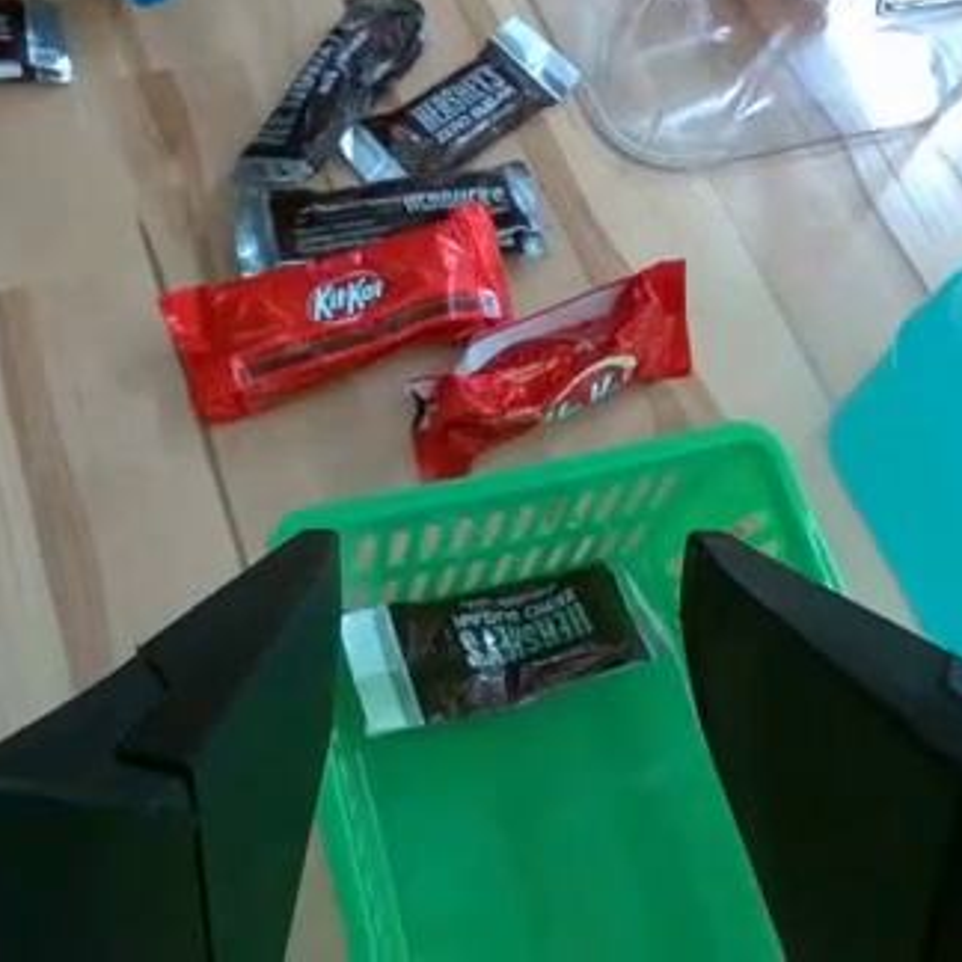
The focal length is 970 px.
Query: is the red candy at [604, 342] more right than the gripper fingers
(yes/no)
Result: yes
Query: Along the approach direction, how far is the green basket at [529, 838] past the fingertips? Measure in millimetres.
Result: 78 mm
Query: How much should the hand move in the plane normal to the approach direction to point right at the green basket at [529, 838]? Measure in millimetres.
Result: right 8 mm, then down 112 mm
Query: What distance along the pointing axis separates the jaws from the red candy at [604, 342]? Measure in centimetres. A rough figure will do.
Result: 15 cm
